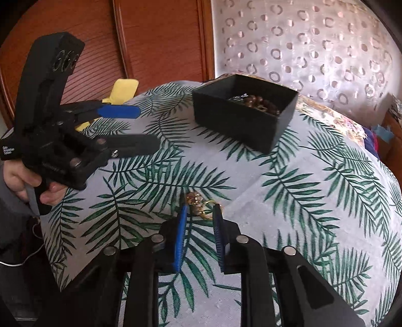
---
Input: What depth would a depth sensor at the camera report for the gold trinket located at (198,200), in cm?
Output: 14.8 cm
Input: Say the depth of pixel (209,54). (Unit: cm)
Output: 114.7 cm
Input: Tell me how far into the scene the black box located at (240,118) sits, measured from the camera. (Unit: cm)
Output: 18.0 cm
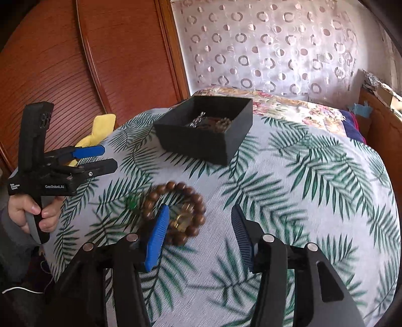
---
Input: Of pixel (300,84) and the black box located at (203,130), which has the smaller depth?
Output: the black box located at (203,130)
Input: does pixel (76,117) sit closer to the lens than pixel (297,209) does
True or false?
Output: false
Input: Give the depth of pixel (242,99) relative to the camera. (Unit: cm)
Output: 25.1 cm
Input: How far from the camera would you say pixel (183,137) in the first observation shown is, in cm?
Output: 22.6 cm
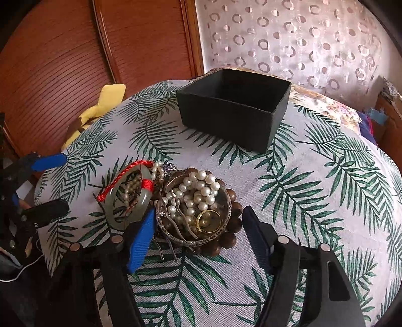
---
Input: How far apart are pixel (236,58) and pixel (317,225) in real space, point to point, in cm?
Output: 221.0 cm
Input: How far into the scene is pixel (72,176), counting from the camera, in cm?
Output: 19.7 cm
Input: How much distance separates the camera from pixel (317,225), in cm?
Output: 10.8 cm
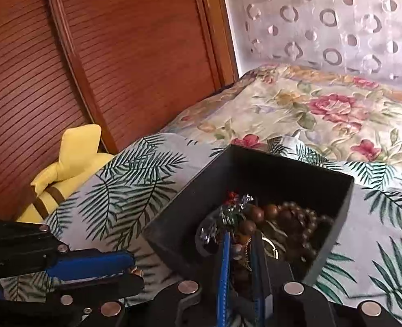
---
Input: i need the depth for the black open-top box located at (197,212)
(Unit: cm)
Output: 23.5 cm
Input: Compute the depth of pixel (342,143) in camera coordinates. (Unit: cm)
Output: 70.8 cm
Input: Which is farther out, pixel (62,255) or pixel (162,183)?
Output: pixel (162,183)
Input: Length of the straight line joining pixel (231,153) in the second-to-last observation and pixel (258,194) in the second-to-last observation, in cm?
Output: 6.2 cm
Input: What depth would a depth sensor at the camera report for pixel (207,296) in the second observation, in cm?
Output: 10.2 cm
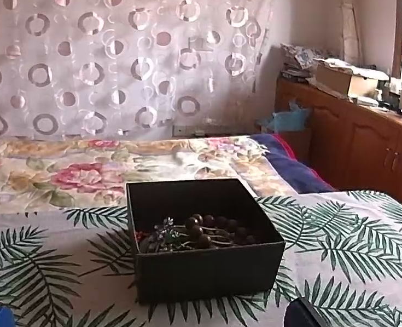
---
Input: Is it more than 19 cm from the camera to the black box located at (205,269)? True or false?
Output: true
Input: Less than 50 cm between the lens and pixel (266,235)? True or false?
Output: true
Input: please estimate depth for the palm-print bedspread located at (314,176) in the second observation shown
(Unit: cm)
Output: 17.0 cm
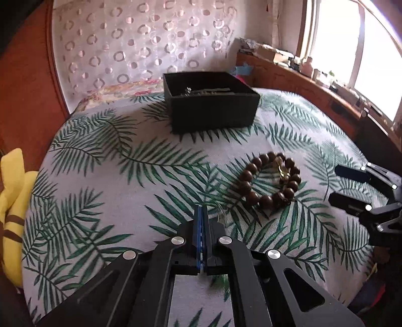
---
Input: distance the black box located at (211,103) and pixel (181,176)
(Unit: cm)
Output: 9.8 cm
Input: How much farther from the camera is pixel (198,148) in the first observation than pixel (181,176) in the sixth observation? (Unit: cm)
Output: 4.1 cm
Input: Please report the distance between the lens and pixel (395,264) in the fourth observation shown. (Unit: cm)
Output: 14.9 cm
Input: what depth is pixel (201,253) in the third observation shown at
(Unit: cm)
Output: 11.2 cm
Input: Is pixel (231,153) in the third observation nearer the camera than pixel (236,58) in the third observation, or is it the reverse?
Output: pixel (231,153) in the third observation
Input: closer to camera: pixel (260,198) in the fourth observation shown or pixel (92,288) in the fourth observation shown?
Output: pixel (92,288) in the fourth observation shown
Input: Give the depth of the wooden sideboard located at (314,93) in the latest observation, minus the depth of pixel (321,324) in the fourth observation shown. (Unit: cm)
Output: 90.7 cm
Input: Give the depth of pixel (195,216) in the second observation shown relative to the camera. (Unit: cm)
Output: 15.7 cm
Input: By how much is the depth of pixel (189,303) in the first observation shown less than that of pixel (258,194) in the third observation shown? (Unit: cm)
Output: 5.6 cm
